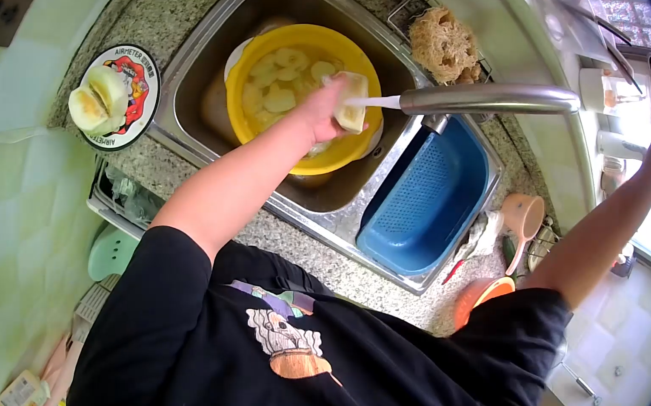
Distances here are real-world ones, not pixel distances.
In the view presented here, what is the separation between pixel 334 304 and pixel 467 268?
0.548 m

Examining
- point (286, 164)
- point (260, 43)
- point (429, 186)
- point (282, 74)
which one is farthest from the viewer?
point (429, 186)

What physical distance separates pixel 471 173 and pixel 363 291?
1.327ft

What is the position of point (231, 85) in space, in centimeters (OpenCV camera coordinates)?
(-17.0, -22.0, 42.8)

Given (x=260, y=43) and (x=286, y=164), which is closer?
(x=286, y=164)

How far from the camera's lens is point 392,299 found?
0.598 meters

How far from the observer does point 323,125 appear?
35.7 centimetres

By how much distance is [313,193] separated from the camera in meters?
0.593

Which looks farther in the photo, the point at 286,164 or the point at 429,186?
the point at 429,186

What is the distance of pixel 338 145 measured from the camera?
0.563m

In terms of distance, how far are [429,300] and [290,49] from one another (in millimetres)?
709

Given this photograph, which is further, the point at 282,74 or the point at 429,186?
the point at 429,186

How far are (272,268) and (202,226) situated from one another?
16.8 cm

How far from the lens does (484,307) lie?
0.287 meters

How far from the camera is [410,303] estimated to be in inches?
24.38

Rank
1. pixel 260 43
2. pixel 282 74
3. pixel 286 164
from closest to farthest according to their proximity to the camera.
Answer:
pixel 286 164 < pixel 260 43 < pixel 282 74

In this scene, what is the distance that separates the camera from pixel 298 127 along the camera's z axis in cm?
32.5

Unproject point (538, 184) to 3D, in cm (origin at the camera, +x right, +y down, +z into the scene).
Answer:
(69.2, -5.9, 63.3)

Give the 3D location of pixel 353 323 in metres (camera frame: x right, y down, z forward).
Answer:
(0.030, 0.123, 0.246)

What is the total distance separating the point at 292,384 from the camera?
6.35 inches

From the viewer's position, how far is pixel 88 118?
268mm

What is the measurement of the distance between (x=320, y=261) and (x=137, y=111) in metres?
0.447

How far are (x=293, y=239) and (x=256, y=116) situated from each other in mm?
261
